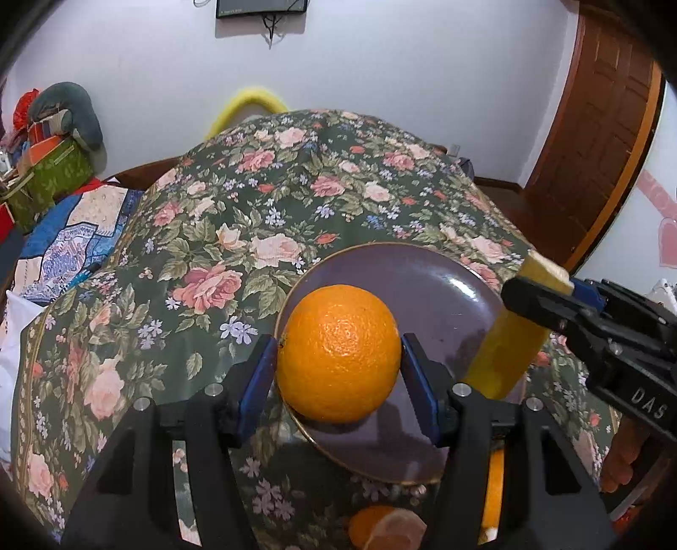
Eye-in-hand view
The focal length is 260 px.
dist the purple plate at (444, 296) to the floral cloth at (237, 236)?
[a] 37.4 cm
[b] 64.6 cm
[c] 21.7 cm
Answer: c
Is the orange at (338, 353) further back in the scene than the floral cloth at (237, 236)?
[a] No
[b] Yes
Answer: a
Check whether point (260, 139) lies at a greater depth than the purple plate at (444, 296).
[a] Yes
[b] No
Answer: a
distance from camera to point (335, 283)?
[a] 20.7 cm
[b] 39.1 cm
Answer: a
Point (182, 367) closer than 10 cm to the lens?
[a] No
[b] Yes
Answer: a
